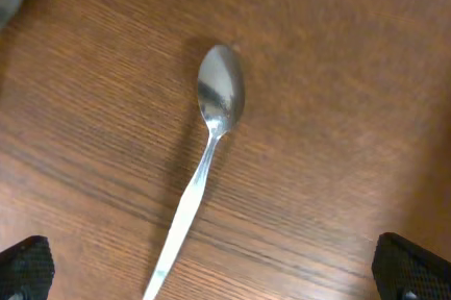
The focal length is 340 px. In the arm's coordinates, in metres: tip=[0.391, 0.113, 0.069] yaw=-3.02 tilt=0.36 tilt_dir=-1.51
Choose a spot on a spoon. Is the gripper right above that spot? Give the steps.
Spoon: at (219, 101)
Where the gripper would land: (209, 183)
Offset right in the picture ≈ 0.004 m
Offset up in the picture ≈ 0.042 m
Picture right, in the arm's axes = (cos(yaw), sin(yaw)) = (cos(-3.02), sin(-3.02)) = (-0.993, -0.121)
Picture up, in the arm's axes = (-sin(yaw), cos(yaw)) = (0.121, -0.993)
Move = offset right × picture right + offset up × picture up = 0.004 × (-0.993, -0.121) + 0.042 × (0.121, -0.993) = (0.001, -0.042) m
Target = tip + move = (0.391, 0.113) + (0.001, -0.042) = (0.392, 0.071) m
Distance to move = √(0.001² + (-0.042)²) = 0.042 m
Lined up (within 0.02 m)? 0.042 ≥ 0.02, so no
